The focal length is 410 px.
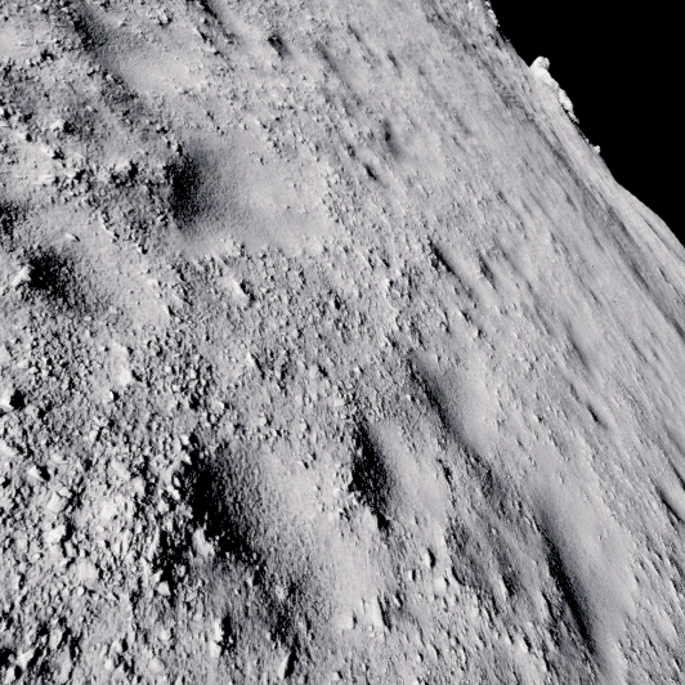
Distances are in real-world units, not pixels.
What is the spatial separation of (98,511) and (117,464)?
0.20 metres

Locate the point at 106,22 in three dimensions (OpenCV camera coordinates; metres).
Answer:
(-2.05, -2.75, 3.63)

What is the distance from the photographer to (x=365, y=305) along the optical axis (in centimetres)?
360

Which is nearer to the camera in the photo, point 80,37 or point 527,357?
point 80,37

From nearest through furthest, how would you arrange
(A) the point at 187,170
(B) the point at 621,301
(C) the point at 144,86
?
(A) the point at 187,170 → (C) the point at 144,86 → (B) the point at 621,301

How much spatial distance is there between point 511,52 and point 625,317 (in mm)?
31007

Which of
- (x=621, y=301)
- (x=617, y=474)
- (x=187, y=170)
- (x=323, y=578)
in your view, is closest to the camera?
(x=323, y=578)

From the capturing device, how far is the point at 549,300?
6.83 metres

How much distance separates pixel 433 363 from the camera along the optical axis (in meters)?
3.74

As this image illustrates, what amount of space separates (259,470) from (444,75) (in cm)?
1216

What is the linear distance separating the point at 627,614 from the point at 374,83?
26.2ft

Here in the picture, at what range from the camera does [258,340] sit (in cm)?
258

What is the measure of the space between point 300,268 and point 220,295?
0.91 meters

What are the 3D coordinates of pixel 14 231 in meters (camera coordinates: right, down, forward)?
(-1.62, -0.54, 1.98)

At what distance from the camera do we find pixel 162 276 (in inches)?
94.3

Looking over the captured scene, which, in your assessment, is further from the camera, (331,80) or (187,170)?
(331,80)

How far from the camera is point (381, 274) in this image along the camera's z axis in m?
4.06

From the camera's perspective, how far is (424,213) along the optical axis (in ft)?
18.3

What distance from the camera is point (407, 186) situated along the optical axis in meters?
5.75

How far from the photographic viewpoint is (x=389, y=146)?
6.19 m

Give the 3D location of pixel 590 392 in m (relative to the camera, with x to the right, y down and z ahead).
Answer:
(3.31, 0.69, 5.71)

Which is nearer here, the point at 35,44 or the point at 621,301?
the point at 35,44

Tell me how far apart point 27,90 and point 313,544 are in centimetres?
325
